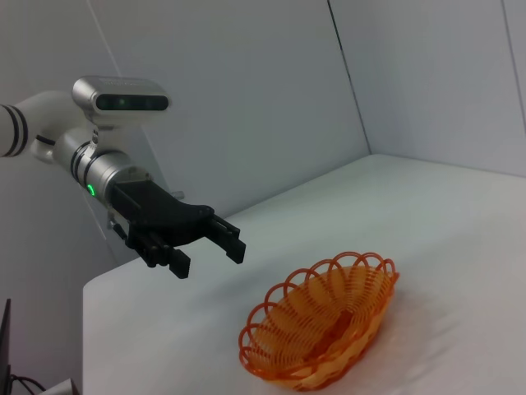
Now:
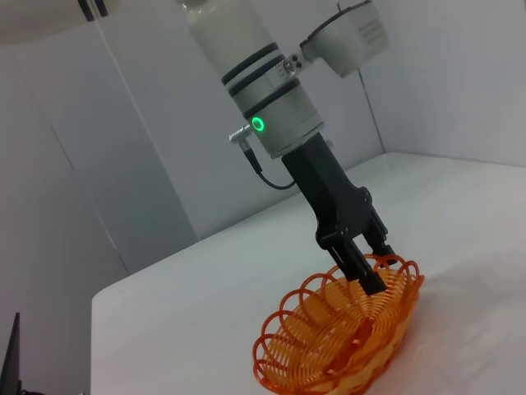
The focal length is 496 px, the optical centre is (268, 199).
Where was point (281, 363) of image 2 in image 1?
[265, 350]
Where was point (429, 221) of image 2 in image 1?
[409, 222]
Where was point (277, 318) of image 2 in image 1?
[262, 309]
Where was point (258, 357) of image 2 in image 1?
[244, 344]
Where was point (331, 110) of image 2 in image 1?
[320, 111]
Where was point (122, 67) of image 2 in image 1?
[119, 63]
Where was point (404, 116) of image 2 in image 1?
[390, 119]
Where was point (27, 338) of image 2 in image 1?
[16, 325]
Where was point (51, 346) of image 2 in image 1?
[39, 333]
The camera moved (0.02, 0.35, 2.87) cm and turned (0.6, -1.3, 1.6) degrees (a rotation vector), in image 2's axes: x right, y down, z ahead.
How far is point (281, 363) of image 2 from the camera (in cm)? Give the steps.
Same point in image 1: (265, 350)
Lens distortion: small
Corrected for the turn = (265, 350) rotated by (-0.6, 1.3, -1.6) degrees = (281, 356)
Disparity in y = 356 - 363 = -7 px, too small to triangulate
Depth ≈ 43.5 cm
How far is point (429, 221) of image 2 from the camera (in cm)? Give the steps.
Same point in image 1: (409, 222)
Lens distortion: small
Corrected for the turn = (409, 222) rotated by (-0.6, 1.3, -1.6) degrees = (422, 223)
Disparity in x = 422 - 429 = -7 px, too small to triangulate
Depth ≈ 61.2 cm
